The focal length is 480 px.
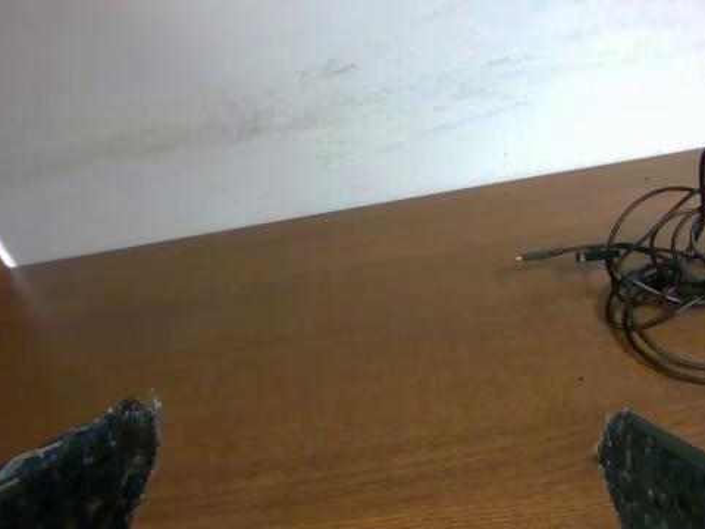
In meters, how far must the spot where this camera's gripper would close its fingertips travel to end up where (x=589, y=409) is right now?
0.244

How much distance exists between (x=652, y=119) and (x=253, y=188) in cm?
51.2

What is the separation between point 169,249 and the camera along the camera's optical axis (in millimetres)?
652

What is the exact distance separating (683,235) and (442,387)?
0.282 metres

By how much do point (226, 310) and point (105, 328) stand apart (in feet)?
0.435

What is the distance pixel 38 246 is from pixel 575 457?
732 millimetres

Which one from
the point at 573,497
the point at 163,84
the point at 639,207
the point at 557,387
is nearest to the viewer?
the point at 573,497

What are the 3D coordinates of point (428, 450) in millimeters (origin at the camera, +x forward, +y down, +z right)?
(289, 114, 47)

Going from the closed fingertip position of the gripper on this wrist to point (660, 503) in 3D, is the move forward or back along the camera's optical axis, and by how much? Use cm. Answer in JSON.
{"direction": "back", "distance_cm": 1.8}

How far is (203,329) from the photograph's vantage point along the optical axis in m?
0.464

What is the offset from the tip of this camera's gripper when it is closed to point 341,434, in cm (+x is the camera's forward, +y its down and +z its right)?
(22.0, 7.8, -1.3)

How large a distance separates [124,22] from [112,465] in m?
0.595

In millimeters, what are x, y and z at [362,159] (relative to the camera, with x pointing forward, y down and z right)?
(610, -134, 13)

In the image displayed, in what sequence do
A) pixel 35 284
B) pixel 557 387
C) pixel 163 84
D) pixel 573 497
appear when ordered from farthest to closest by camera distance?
pixel 35 284, pixel 163 84, pixel 557 387, pixel 573 497

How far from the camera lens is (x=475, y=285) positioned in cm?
42.6

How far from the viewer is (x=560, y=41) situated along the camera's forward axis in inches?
20.66

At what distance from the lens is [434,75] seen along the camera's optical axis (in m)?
0.554

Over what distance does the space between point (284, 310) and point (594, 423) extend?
284 millimetres

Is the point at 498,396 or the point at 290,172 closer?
the point at 498,396

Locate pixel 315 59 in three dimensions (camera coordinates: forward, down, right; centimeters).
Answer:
(55.4, -23.7, -4.2)

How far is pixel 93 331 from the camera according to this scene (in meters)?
0.508

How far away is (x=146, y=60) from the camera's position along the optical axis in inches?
22.35

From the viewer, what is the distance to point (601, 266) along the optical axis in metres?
0.407

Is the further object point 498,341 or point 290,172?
point 290,172

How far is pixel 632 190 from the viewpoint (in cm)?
51.5

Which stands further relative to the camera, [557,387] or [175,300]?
[175,300]

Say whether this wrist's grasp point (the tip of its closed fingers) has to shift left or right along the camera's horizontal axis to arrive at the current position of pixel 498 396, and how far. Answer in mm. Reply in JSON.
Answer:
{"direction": "right", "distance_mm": 92}
